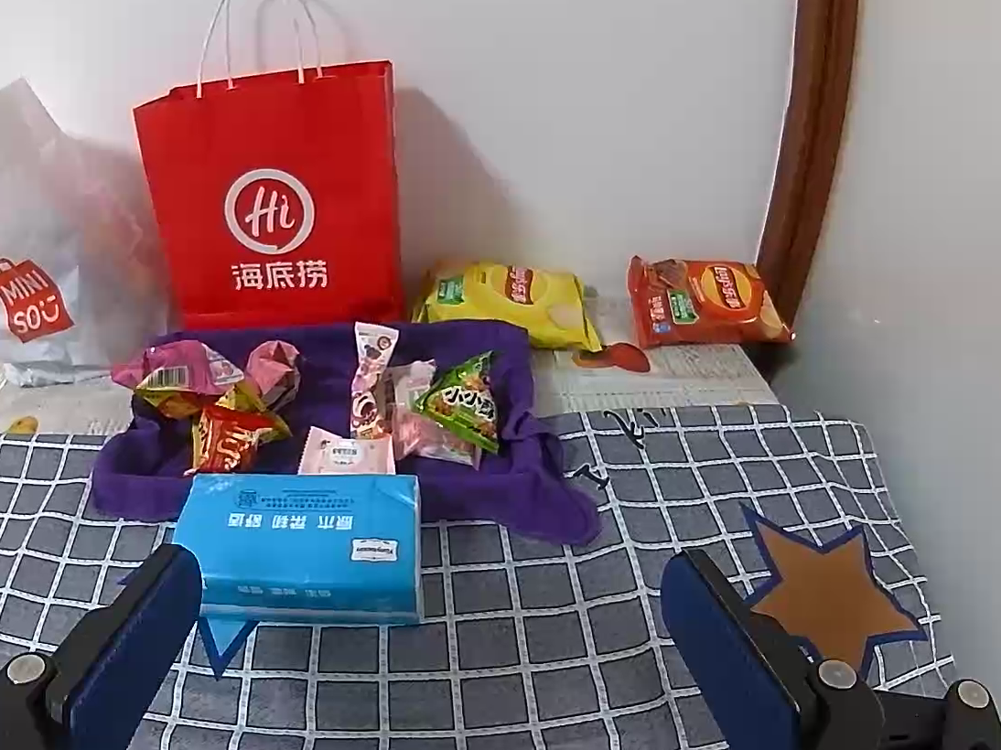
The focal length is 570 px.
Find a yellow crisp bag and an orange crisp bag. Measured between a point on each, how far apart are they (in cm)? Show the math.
Yellow crisp bag: pixel (513, 305), depth ~ 56.3 cm
Orange crisp bag: pixel (701, 301), depth ~ 57.5 cm
Offset across the image ~ 21.8 cm
Depth offset = 57.5 - 56.3 = 1.2 cm
Distance = sqrt(offset across the image**2 + depth offset**2) = sqrt(21.8**2 + 1.2**2) = 21.8 cm
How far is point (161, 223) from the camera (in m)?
0.48
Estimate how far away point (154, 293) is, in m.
0.54
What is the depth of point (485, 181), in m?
0.58
